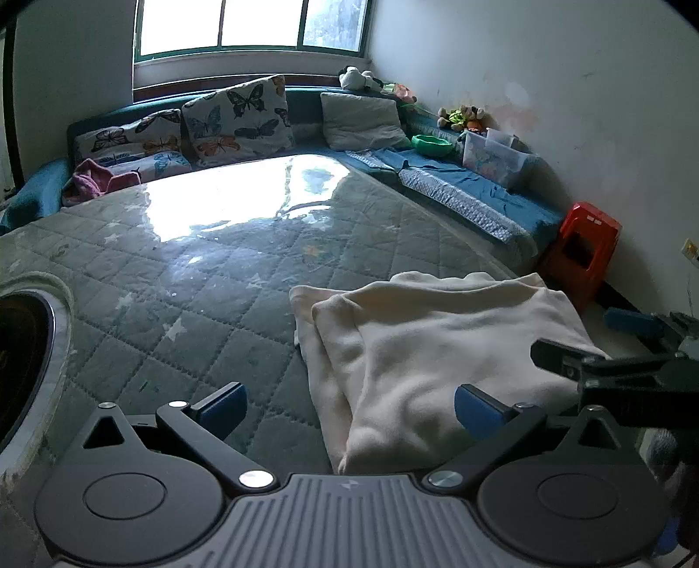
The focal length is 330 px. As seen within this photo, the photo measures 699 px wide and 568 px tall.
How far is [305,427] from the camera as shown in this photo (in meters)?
0.183

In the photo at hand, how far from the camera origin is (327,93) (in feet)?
5.546

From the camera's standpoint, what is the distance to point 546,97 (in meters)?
1.311

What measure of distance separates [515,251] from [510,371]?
1.193m

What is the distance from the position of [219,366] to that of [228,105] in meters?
1.688

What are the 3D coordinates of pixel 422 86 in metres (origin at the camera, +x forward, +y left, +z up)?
(2.002, -0.531, 1.674)

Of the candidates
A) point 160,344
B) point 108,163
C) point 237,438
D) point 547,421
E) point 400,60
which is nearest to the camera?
point 547,421

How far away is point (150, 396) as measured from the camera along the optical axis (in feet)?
0.583

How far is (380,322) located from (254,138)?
1.671 m

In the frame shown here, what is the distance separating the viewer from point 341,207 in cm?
41.8

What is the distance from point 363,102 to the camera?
1767mm

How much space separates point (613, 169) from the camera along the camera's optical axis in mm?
1168

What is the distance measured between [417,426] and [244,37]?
2794mm

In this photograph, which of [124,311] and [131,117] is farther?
[131,117]

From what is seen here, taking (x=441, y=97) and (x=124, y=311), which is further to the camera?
(x=441, y=97)

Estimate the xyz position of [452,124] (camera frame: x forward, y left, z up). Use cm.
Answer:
(181.5, -65.8, 119.7)

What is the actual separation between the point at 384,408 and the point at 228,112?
69.13 inches

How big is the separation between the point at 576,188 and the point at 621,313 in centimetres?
174.0

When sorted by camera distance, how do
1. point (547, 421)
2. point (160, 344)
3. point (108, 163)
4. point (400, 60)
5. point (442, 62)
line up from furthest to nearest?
1. point (400, 60)
2. point (442, 62)
3. point (108, 163)
4. point (160, 344)
5. point (547, 421)

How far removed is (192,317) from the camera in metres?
0.239

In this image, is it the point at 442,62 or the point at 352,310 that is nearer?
the point at 352,310

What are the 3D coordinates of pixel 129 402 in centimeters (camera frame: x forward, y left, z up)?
(17.0, 14.7, -6.3)

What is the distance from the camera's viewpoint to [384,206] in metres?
0.437
